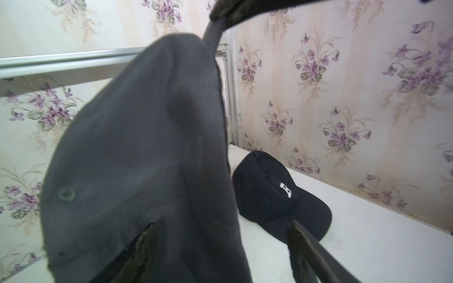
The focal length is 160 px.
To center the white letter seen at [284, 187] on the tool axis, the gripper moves 148 millimeters right and 184 millimeters down.
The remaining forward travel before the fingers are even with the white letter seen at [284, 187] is 233 millimeters.
